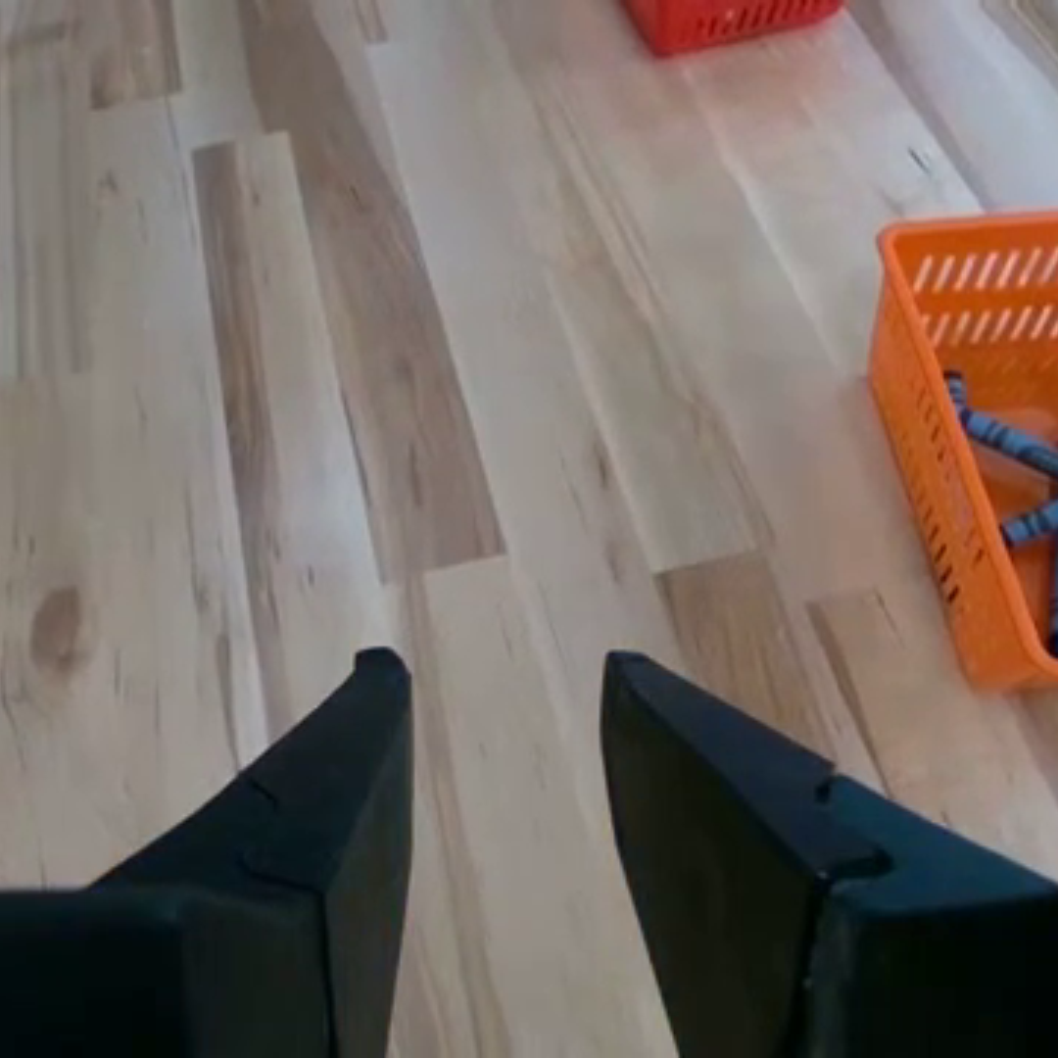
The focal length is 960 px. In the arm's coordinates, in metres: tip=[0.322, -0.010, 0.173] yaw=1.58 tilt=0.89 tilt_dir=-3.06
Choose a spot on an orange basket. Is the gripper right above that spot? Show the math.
Orange basket: at (1050, 304)
Where the gripper would land: (528, 923)
Gap right in the image ≈ 0.188 m
Gap up in the image ≈ 0.191 m
Image right, in the arm's axes = (cos(yaw), sin(yaw)) = (cos(1.58), sin(1.58)) = (-0.009, 1.000)
Image up, in the arm's axes = (-sin(yaw), cos(yaw)) = (-1.000, -0.009)
Move = gap right × image right + gap up × image up = 0.188 × (-0.009, 1.000) + 0.191 × (-1.000, -0.009) = (-0.193, 0.186) m
Target = tip + move = (0.322, -0.010) + (-0.193, 0.186) = (0.129, 0.176) m
Distance to move = √((-0.193)² + 0.186²) = 0.268 m
Lined up (within 0.02 m)? 0.268 ≥ 0.02, so no
